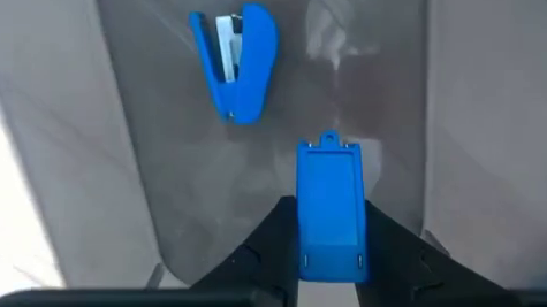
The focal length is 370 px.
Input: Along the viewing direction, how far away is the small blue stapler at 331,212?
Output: around 8.9 cm
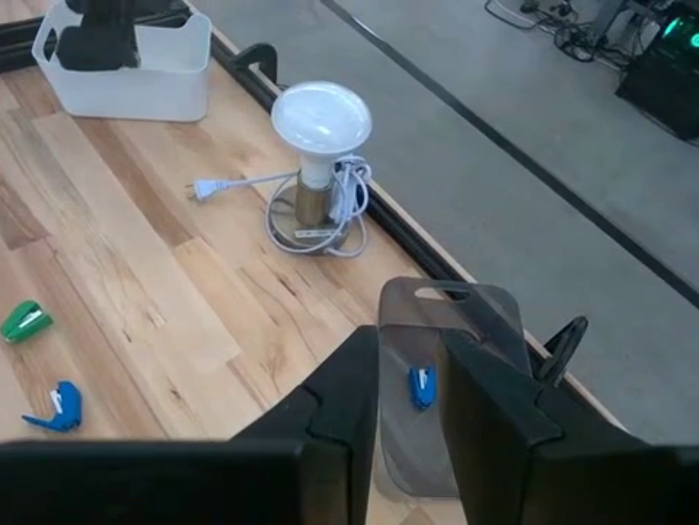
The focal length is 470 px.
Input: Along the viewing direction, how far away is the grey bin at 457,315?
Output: around 52.2 cm
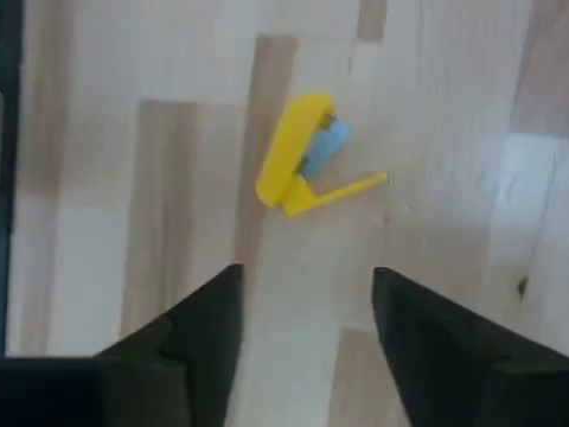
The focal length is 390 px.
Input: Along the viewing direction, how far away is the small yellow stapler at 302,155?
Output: around 12.2 cm
